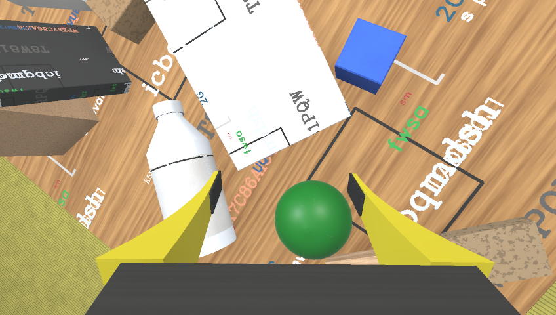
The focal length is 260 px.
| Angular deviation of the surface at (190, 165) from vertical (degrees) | 47 |
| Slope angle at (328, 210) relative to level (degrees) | 38 |
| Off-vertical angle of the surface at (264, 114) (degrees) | 78 |
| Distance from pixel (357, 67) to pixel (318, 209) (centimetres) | 12.6 |
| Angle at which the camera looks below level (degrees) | 76 |
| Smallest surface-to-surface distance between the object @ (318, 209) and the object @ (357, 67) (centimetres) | 9.8 |
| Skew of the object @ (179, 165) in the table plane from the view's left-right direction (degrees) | 73 |
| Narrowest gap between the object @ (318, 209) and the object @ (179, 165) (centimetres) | 5.1 |
